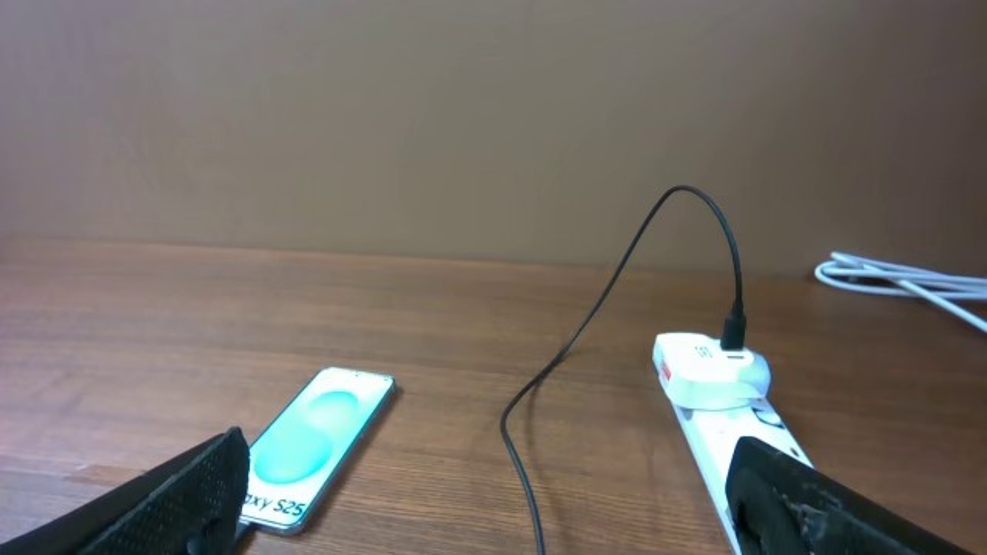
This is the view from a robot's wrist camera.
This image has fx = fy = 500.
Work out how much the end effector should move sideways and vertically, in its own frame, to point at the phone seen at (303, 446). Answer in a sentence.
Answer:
Move 12.8 cm to the left and 17.6 cm down.
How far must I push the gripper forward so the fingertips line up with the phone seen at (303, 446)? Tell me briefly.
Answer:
Something like 18.9 cm.
